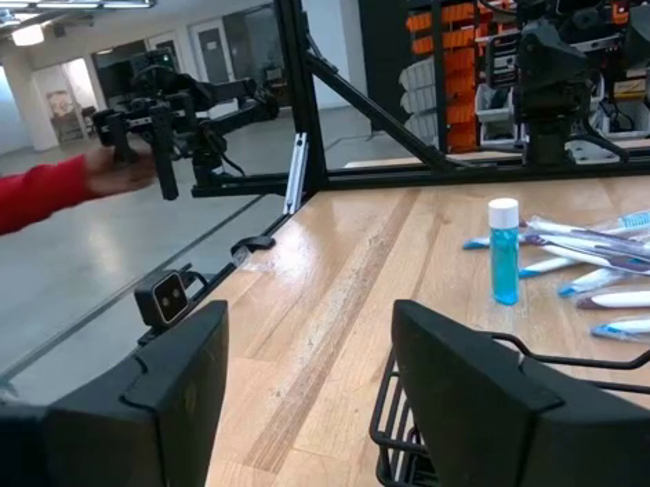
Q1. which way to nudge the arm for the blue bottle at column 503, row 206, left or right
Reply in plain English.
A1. right

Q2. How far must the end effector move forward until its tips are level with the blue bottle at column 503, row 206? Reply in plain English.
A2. The blue bottle at column 503, row 206: 256 millimetres.

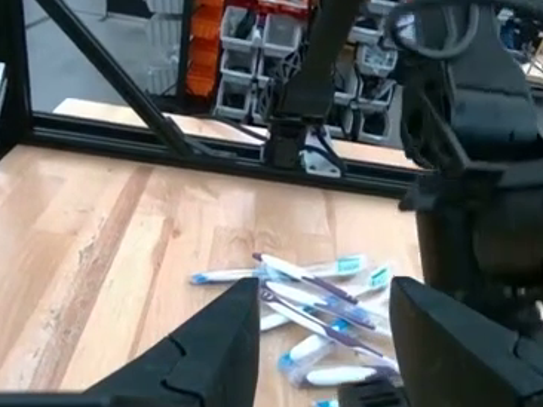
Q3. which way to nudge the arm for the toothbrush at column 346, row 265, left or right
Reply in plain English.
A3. right

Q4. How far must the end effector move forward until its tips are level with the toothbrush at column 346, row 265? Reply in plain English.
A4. The toothbrush at column 346, row 265: 379 millimetres.

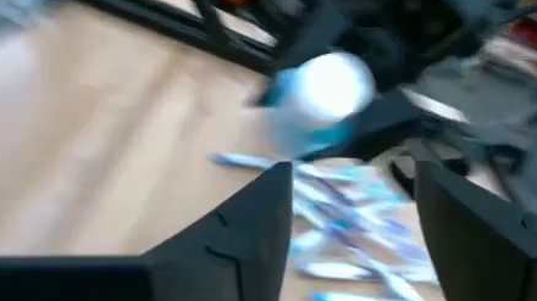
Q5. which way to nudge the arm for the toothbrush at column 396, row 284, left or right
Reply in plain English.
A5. right

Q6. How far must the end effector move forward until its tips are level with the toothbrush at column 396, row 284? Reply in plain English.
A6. The toothbrush at column 396, row 284: 193 millimetres.

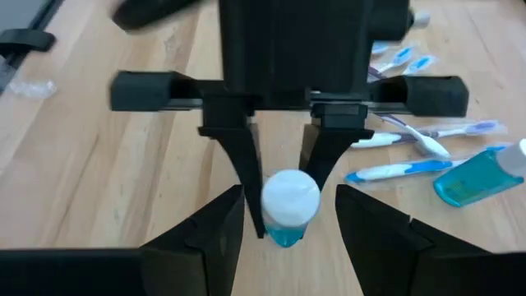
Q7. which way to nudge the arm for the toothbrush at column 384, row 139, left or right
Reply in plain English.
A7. right

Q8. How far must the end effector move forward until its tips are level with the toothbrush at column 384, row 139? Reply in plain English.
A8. The toothbrush at column 384, row 139: 174 millimetres.

